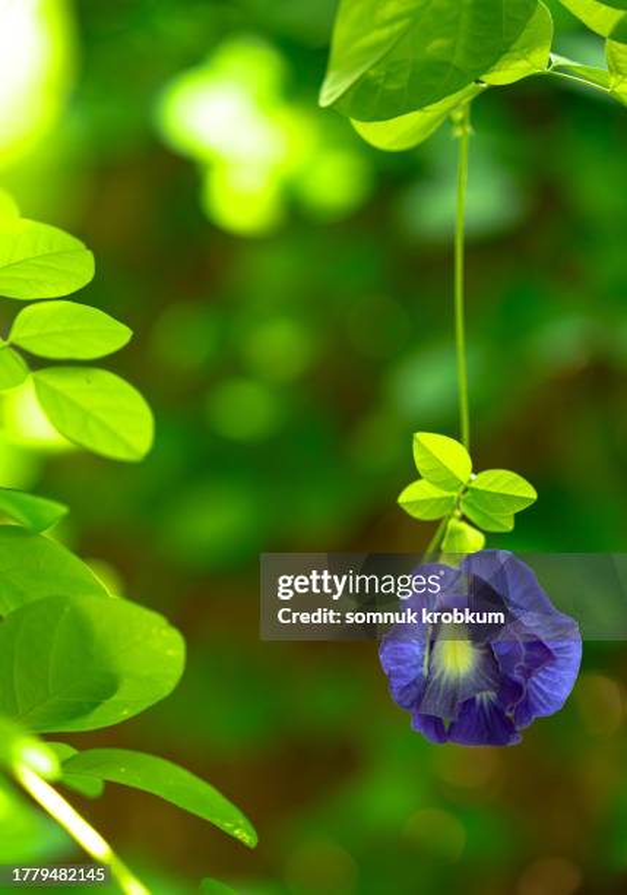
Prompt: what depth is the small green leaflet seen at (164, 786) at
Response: 40.7 cm.

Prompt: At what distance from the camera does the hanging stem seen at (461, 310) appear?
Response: 45.3 cm.

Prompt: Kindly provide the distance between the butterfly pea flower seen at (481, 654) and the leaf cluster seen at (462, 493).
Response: 3.6 cm.

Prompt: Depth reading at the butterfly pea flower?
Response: 40.9 cm.

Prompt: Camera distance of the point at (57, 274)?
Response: 40.3 cm.

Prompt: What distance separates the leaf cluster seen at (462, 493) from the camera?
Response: 41.9 cm.

